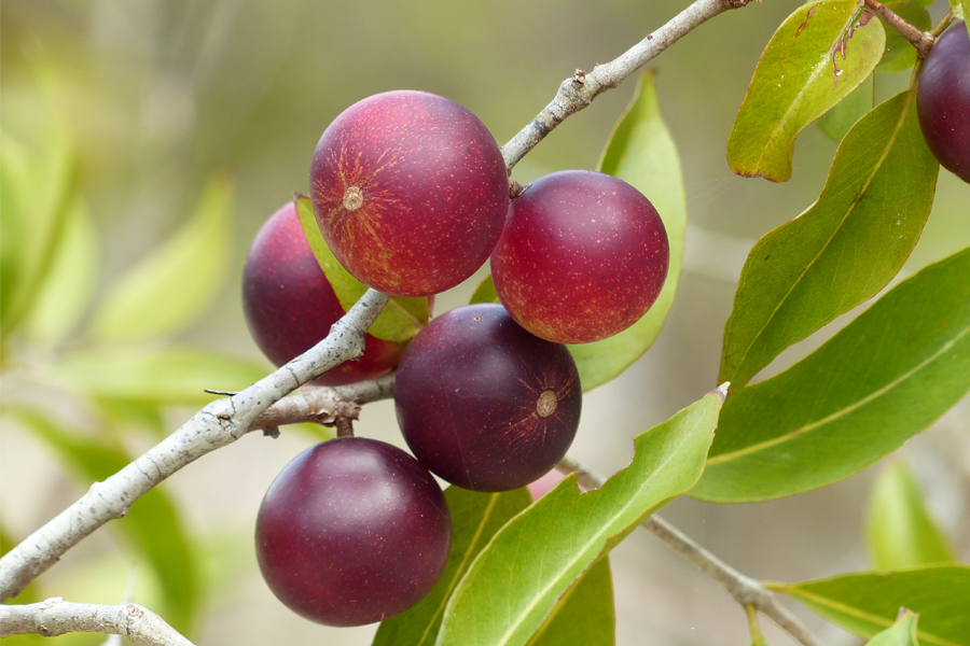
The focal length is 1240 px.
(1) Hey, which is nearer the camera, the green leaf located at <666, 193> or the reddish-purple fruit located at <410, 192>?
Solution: The reddish-purple fruit.
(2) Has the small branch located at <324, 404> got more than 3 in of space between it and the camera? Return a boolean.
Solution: True
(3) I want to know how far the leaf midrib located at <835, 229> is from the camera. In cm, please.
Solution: About 14.9 cm.
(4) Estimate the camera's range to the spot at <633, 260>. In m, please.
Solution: About 0.140 m.
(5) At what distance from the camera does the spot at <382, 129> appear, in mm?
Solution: About 134 mm.
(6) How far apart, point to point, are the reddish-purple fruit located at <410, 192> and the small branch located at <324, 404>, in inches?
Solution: About 1.4 in.
